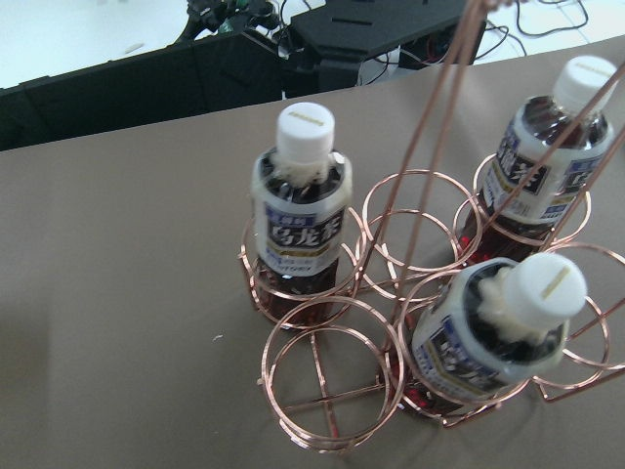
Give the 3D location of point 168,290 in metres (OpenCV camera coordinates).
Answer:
(-0.136, 0.050, 0.427)

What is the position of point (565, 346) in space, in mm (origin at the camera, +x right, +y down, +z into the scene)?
(223, 97, 401)

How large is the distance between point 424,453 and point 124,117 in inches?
19.87

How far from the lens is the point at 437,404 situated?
34.6cm

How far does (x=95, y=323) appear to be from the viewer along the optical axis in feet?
1.349

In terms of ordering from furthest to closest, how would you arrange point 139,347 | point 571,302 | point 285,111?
point 139,347, point 285,111, point 571,302

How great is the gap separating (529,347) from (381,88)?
1.284 feet

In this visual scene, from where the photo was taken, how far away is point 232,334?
0.406 metres

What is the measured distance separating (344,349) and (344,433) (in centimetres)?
6.8

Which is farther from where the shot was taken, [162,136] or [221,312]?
[162,136]

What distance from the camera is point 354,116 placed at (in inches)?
20.95

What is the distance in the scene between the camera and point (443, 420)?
1.212 ft

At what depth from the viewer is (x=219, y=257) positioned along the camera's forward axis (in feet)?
1.455

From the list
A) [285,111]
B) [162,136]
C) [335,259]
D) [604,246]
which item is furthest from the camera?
[162,136]

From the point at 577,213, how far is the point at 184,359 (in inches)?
16.24

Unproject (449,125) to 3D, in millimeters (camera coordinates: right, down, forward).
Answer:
(155, -127, 517)

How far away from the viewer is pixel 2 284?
1.411 ft

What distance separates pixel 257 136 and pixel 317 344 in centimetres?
24.9

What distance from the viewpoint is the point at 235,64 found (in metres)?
0.577

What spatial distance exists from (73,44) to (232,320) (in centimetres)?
62.3

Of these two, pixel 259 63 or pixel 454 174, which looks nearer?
pixel 454 174

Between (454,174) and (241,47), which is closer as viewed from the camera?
(454,174)

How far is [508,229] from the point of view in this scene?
0.382 metres
